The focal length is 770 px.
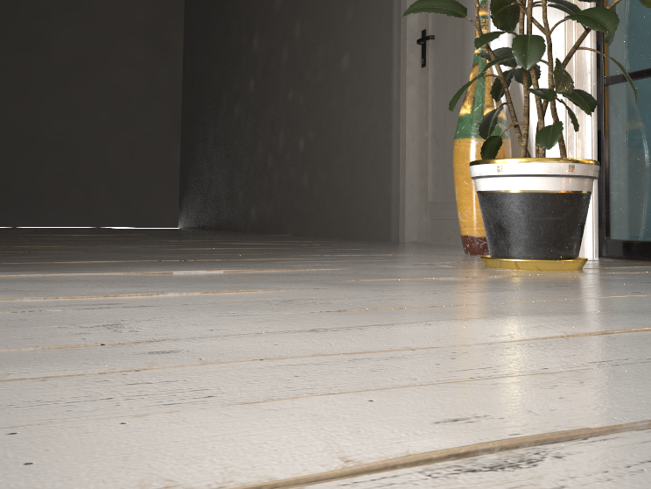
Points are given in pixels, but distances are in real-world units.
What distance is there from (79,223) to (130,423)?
7694mm

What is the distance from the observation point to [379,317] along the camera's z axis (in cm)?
105

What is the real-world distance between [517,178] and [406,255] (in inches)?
33.2

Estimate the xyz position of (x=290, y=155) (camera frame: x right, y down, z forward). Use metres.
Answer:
(-0.25, -0.64, 5.56)

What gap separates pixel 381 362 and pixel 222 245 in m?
2.79

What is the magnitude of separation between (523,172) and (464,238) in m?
0.82

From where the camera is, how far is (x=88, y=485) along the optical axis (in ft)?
1.31

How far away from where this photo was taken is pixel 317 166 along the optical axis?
5.16 meters

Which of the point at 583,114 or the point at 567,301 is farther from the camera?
the point at 583,114

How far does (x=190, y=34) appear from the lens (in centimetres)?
794

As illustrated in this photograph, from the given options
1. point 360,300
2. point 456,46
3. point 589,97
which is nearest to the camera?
point 360,300

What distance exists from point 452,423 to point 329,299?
2.56 feet

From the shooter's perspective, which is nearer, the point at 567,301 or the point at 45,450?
the point at 45,450

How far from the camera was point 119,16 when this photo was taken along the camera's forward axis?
790cm

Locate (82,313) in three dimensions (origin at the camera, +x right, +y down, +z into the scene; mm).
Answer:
(-332, 92, 1083)

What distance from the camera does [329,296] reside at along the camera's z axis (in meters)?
1.34

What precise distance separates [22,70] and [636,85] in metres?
6.47

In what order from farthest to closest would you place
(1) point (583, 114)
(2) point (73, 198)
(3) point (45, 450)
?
(2) point (73, 198) > (1) point (583, 114) > (3) point (45, 450)

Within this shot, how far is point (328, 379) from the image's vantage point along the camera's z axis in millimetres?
654

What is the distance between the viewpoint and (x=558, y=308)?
3.88 feet

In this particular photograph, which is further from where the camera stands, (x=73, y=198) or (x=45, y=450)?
(x=73, y=198)

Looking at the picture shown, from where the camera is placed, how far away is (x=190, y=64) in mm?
7922

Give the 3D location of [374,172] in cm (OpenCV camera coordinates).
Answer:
(28, -42, 446)
